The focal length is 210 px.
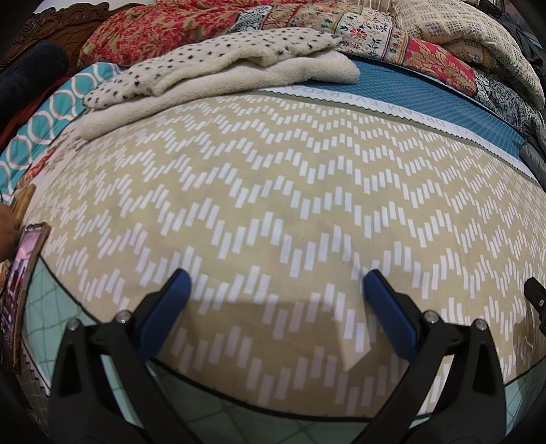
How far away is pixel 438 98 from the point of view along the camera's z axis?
26.9 cm

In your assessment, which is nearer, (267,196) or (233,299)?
(233,299)

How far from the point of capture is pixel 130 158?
0.149 meters

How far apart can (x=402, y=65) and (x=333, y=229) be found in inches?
19.68

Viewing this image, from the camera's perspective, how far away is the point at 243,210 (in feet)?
0.421

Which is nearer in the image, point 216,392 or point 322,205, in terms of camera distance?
point 216,392

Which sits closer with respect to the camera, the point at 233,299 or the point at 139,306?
the point at 139,306

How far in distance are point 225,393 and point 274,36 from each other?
1.373 ft

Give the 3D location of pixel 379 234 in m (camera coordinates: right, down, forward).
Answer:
(0.063, 0.011, 0.118)

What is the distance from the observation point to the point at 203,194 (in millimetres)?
134

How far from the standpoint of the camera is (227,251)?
113 millimetres

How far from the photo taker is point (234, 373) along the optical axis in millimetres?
76

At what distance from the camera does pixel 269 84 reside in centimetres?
24.1

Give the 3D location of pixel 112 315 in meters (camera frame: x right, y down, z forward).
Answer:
(-0.093, 0.055, 0.082)

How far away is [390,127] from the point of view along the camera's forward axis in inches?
7.52

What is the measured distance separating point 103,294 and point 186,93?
0.798 ft

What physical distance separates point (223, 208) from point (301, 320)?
0.080m

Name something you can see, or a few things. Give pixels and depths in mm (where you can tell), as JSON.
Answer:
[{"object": "phone", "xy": [24, 287]}, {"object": "beige zigzag bedsheet", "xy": [273, 191], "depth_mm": 137}]
